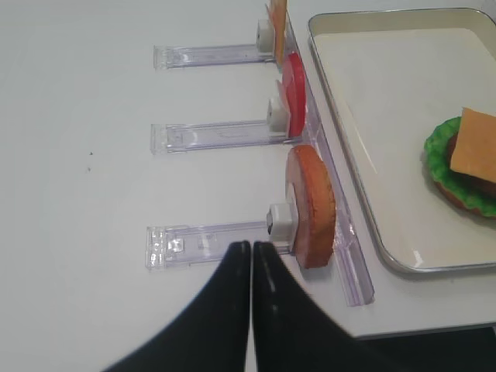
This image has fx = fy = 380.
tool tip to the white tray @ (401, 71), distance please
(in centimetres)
approx. 43.1 cm

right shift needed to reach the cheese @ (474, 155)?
yep

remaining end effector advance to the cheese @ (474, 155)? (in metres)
approx. 0.213 m

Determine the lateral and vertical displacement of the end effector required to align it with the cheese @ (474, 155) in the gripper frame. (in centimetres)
right by 20.0 cm and down by 4.2 cm

